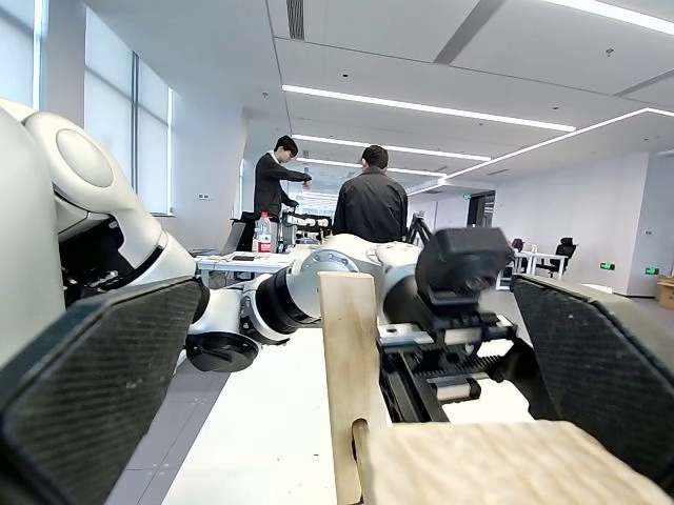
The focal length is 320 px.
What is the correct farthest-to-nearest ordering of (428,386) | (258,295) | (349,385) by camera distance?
(258,295)
(349,385)
(428,386)

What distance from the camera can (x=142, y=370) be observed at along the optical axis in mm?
68

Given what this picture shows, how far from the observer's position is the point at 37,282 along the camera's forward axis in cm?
16.2

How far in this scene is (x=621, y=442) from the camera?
0.183ft

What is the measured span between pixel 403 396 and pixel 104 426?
116 mm

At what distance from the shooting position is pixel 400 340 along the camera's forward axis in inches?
6.51

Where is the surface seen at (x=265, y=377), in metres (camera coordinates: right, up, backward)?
(-0.150, -0.194, -0.561)

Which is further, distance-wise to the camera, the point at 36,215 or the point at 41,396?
the point at 36,215

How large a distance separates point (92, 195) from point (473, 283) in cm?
24.2

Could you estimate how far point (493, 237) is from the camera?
156 millimetres

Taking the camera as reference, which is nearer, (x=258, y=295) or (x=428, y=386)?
(x=428, y=386)

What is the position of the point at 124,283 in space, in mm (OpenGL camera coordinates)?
(-172, -13, -243)

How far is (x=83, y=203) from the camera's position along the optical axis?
0.670 feet

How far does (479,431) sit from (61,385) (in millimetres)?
66

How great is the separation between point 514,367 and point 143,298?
18.3cm

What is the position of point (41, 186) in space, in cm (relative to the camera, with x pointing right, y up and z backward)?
(-16.3, 4.2, -16.7)

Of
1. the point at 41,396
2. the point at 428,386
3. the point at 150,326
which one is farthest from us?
the point at 428,386

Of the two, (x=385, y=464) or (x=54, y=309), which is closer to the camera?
(x=385, y=464)

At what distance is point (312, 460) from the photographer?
0.381 metres

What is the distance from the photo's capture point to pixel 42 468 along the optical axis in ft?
0.148

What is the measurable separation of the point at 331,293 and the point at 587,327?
5.68 inches

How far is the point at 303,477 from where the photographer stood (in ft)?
1.161

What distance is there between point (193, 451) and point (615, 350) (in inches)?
17.61
